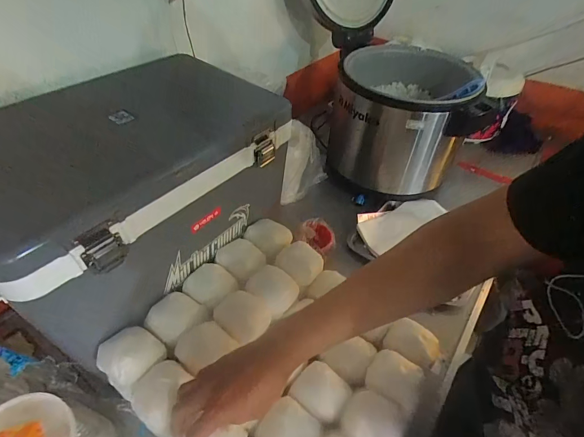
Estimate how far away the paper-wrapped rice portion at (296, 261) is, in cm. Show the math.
Edges: (283, 248), (316, 276)
Physical size ≈ 8.2 cm
Size in the image = sqrt((316 - 283)^2 + (276 - 248)^2) = 43 px
Focal length ≈ 340 px
Depth = focal length * physical size / size in the image = 340 * 8.2 / 43 = 64.8 cm
